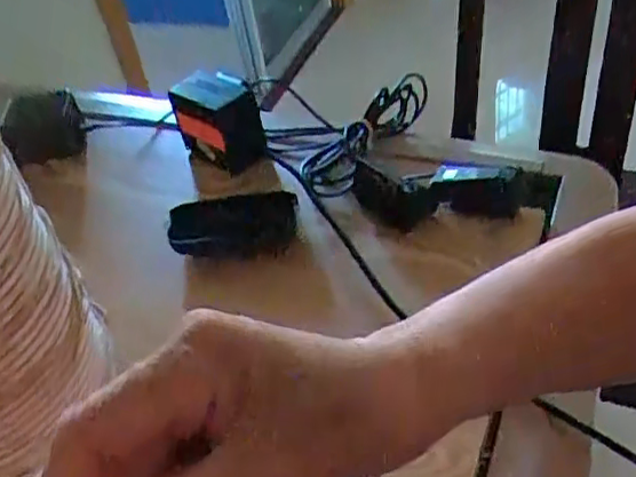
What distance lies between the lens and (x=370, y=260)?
1.822 ft

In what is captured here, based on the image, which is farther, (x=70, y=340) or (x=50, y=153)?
(x=50, y=153)

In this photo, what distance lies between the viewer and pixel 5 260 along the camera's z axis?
1.309 ft

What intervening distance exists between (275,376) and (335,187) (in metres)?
0.424

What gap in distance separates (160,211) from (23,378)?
340mm

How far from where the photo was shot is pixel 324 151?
2.216 feet

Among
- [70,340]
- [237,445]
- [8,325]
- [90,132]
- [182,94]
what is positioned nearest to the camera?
[237,445]

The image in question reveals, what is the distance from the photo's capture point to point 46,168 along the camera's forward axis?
0.785 meters

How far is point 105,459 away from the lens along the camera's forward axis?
215 millimetres

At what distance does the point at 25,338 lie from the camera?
0.413 m

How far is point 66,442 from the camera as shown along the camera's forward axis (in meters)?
0.210

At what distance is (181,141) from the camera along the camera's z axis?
29.03 inches

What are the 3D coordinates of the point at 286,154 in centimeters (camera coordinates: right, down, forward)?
(-3.1, -8.2, 70.5)

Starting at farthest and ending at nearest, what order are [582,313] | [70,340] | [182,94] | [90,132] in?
[90,132] > [182,94] > [70,340] > [582,313]

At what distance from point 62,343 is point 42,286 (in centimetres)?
3.7

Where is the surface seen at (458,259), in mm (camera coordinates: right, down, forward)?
(112, 16, 571)

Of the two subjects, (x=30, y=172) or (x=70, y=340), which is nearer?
(x=70, y=340)

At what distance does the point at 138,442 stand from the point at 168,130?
575 mm

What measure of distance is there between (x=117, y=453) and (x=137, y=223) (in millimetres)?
580

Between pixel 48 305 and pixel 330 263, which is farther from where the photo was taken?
pixel 330 263

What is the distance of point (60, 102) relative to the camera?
77.3cm

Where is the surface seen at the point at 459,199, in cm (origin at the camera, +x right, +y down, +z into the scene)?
(11.5, -3.2, 58.1)

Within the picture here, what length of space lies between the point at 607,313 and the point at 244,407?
19.9cm
